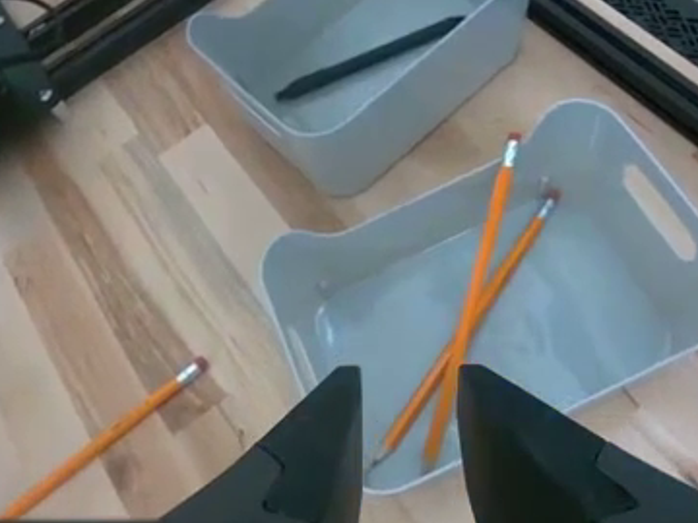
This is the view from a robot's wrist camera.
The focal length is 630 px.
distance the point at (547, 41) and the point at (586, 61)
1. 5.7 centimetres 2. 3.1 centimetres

2.

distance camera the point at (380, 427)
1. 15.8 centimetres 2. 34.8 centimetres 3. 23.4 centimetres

2.

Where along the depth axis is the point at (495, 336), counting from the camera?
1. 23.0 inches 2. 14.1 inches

2.

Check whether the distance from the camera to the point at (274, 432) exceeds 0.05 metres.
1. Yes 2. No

1.

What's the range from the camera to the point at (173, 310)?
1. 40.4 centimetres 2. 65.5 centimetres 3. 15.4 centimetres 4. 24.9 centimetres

1.

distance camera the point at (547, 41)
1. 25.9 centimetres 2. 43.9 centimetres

2.

